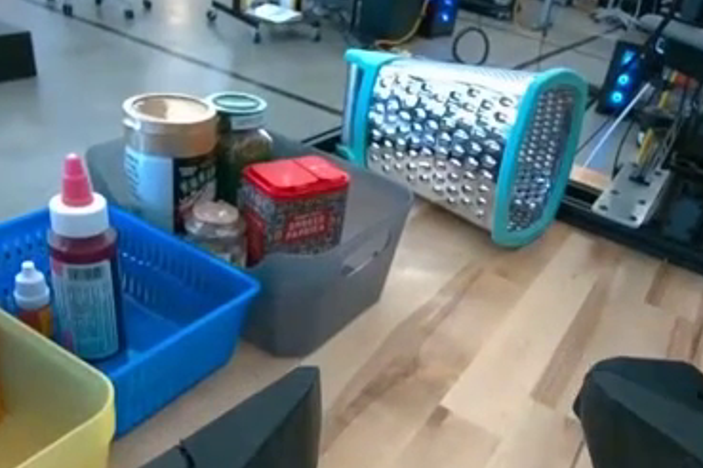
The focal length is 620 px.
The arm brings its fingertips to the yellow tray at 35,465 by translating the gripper 14.4 cm to the left, 8.3 cm down and 9.2 cm forward.
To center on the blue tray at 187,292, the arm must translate left.
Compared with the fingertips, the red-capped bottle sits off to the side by 17.8 cm to the left.
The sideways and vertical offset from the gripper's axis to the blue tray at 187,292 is 14.1 cm to the left and 7.8 cm down.
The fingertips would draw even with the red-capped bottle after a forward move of 21.2 cm.
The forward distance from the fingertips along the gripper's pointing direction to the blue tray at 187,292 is 26.0 cm.
